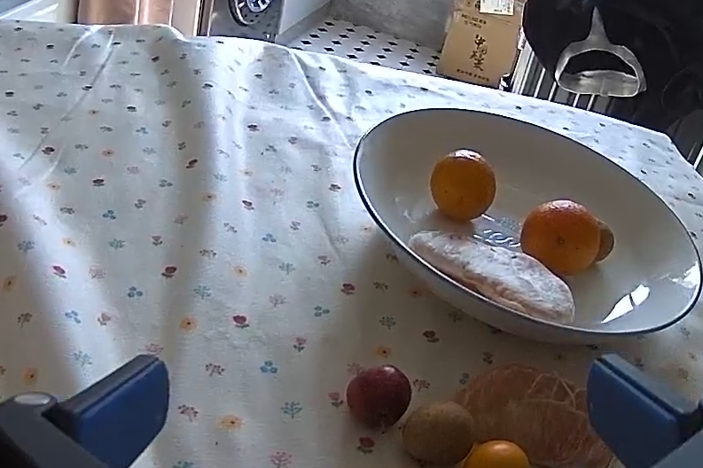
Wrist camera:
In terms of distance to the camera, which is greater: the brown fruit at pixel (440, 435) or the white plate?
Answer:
The white plate.
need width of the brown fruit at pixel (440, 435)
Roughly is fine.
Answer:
0.03 meters.
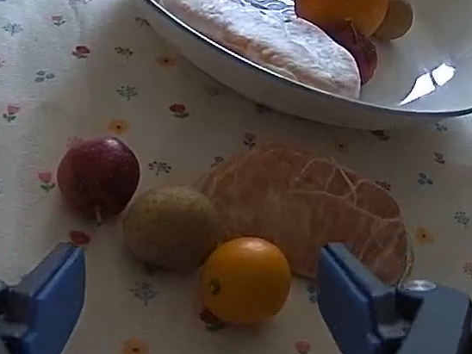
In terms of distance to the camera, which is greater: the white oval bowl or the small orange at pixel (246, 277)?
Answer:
The white oval bowl.
